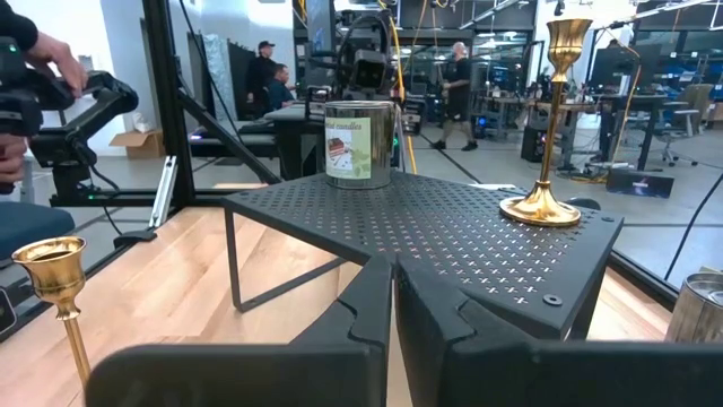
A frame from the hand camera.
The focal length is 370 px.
the paper tag near (347, 131) breadth ... 0.051 m.
the paper tag near (347, 131) z distance from camera ... 0.389 m.
